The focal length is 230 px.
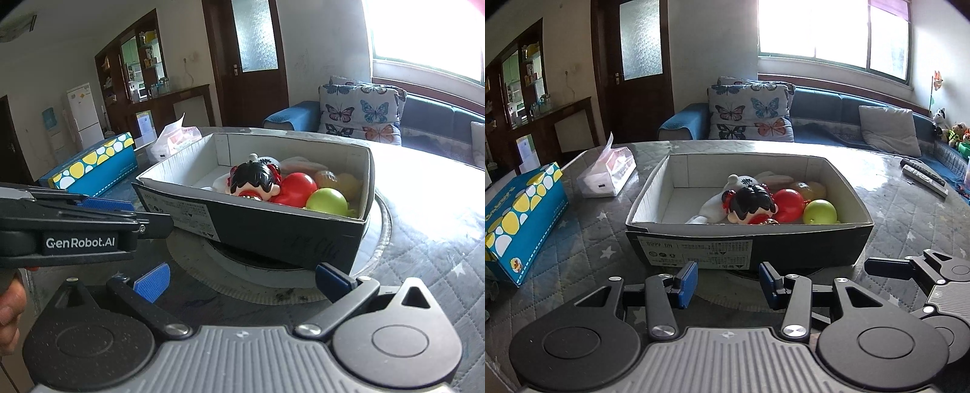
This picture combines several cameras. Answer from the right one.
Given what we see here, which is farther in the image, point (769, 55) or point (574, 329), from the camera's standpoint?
point (769, 55)

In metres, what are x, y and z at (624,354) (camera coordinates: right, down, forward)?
(-0.028, 0.038, 0.047)

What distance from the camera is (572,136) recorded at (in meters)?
2.189

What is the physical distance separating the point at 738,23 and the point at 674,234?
2.045m

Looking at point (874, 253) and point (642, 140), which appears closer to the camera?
point (874, 253)

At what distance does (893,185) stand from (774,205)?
14.38 inches

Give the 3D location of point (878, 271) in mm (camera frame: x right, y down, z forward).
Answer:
(148, 59, 180)

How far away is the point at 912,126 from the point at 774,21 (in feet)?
6.281

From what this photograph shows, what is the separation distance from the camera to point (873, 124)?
155.8 cm

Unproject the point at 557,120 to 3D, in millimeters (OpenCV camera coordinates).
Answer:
(-1641, -875, 1559)

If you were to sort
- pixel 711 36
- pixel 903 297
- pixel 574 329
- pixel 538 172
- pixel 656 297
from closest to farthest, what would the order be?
pixel 574 329
pixel 656 297
pixel 903 297
pixel 538 172
pixel 711 36

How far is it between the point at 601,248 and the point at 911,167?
75.7cm

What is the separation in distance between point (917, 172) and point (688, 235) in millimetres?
632

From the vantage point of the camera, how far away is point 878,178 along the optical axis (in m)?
0.453

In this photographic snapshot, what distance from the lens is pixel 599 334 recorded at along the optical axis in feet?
0.171

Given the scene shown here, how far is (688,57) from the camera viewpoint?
1649 mm

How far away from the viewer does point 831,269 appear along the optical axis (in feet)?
0.862

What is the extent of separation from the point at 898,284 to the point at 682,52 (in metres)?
2.173

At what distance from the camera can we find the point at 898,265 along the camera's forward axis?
0.160 meters

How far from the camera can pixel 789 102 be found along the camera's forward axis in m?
1.609

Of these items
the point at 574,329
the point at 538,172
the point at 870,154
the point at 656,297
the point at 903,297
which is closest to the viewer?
the point at 574,329

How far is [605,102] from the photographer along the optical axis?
1.983 m

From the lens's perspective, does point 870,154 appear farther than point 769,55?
No
